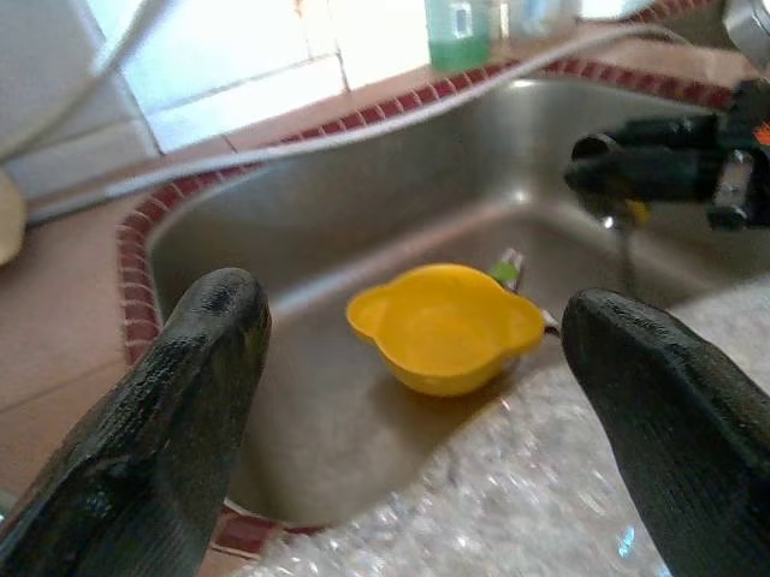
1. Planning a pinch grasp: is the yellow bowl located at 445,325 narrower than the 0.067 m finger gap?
No
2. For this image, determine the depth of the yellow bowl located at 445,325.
Roughly 382 mm
